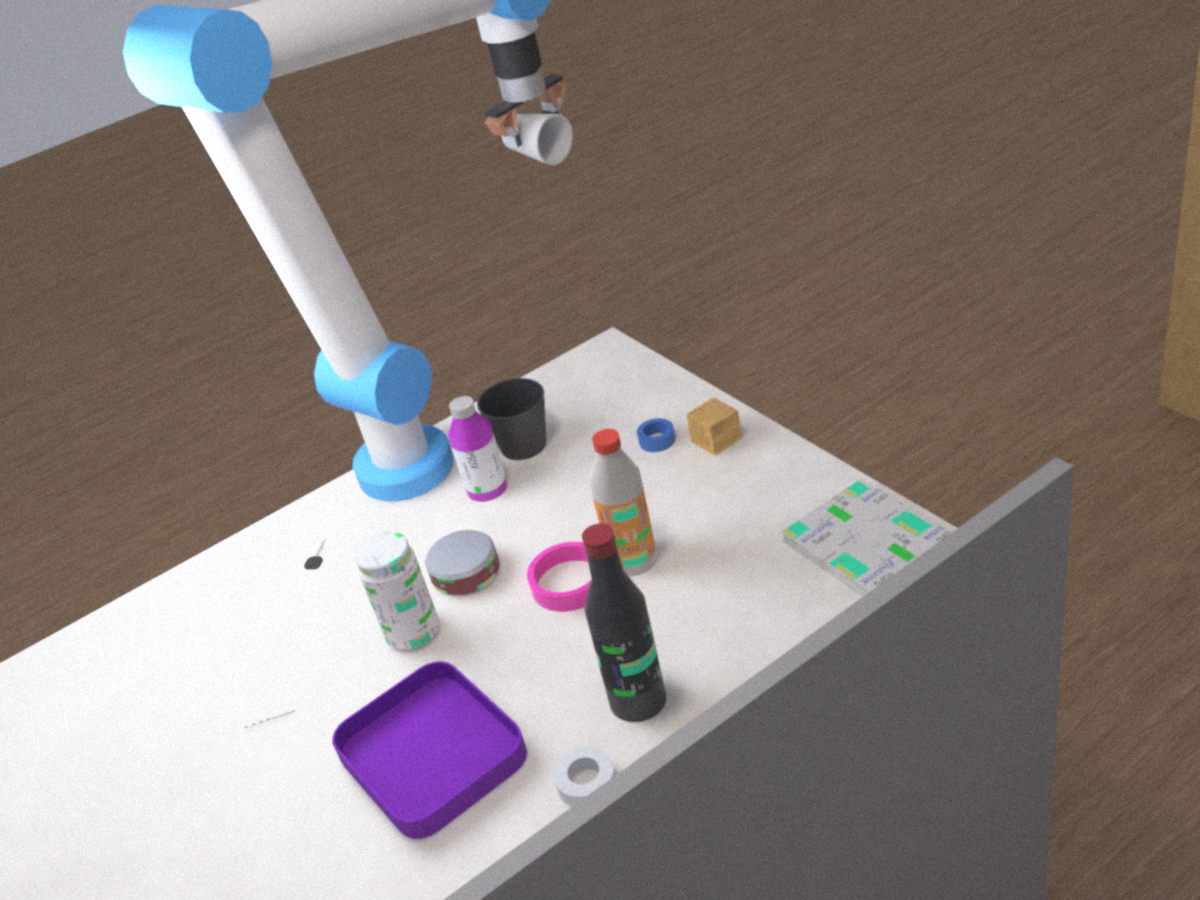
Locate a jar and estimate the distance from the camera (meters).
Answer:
(396, 590), 1.335 meters

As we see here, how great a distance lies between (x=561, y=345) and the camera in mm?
3297

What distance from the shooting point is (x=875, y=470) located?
8.758ft

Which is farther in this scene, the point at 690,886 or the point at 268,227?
the point at 268,227

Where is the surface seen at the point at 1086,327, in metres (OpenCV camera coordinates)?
(1.154, -0.291, 2.937)

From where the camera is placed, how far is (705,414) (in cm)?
156.4

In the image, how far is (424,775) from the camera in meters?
1.246

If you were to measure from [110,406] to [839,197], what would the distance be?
2.182 m

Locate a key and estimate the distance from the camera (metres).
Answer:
(315, 559), 1.547 metres

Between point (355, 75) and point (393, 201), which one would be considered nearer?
point (393, 201)

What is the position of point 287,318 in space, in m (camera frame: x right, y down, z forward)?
(-0.932, -0.392, 3.693)

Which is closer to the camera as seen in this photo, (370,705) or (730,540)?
(370,705)

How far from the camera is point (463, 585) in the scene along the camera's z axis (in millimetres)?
1435

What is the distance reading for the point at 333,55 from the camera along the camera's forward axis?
1.366 metres

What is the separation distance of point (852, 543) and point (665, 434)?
0.315 meters

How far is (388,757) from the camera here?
1273 millimetres

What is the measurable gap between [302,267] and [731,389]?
1729 millimetres

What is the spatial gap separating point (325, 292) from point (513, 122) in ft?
1.298

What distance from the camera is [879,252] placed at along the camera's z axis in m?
3.377
